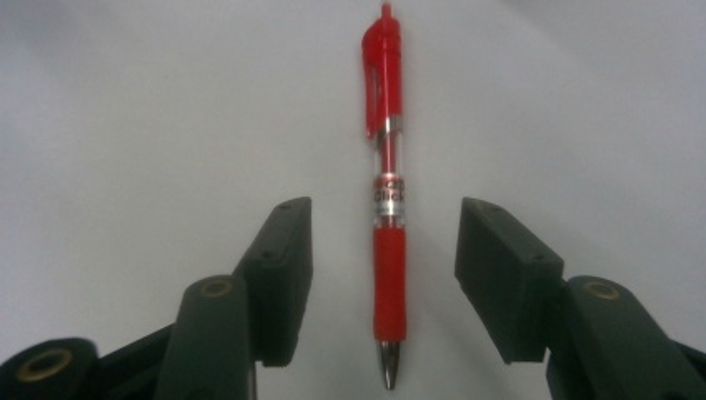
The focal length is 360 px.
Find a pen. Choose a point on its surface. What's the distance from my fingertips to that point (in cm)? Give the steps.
Where the fingertips would meet: pixel (381, 221), depth ≈ 11.2 cm
Pen: pixel (380, 39), depth ≈ 14.6 cm
Ahead = object depth - fingertip depth = 14.6 - 11.2 = 3.4 cm
Right of the fingertips ≈ 0.2 cm
Down from the fingertips ≈ -7.1 cm
Total distance = √(ahead² + right² + down²) = √(3.4² + 0.2² + (-7.1)²) = 7.9 cm
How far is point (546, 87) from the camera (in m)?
0.145
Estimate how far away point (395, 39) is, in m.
0.146
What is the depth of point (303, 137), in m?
0.152
